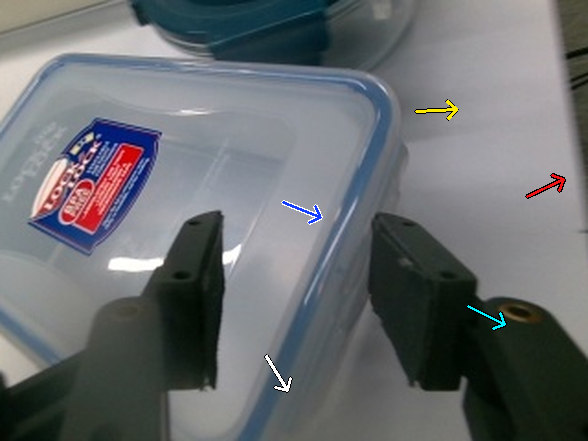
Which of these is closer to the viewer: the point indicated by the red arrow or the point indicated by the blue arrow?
point indicated by the blue arrow
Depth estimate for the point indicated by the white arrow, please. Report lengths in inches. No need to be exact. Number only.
4
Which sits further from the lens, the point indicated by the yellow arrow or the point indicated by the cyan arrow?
point indicated by the yellow arrow
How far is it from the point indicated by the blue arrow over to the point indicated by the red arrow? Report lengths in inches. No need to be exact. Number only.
4
